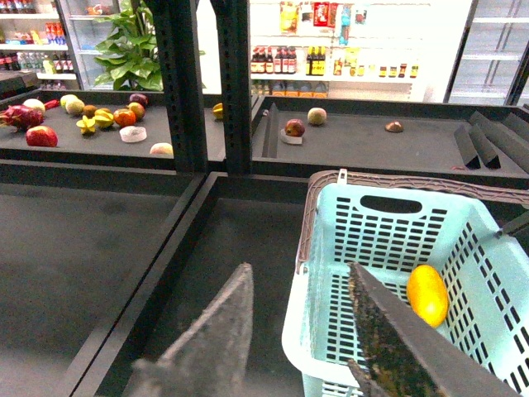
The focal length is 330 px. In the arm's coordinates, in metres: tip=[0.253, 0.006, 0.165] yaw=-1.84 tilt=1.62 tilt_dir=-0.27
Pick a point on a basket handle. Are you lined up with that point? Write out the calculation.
Basket handle: pixel (488, 193)
Spot straight below the gripper: below the picture
Error right in the picture ~ 0.246 m
Error up in the picture ~ 0.251 m
Picture right, in the arm's axes = (cos(yaw), sin(yaw)) = (cos(-1.84), sin(-1.84)) = (-0.266, -0.964)
Picture up, in the arm's axes = (-sin(yaw), cos(yaw)) = (0.964, -0.266)
Move = error right * picture right + error up * picture up = 0.246 * (-0.266, -0.964) + 0.251 * (0.964, -0.266) = (0.177, -0.304) m
Goal = tip + move = (0.253, 0.006) + (0.177, -0.304) = (0.430, -0.298) m
Length of the move = sqrt(0.177**2 + (-0.304)**2) = 0.352 m
Lined up (within 0.02 m)? 0.352 >= 0.02, so no
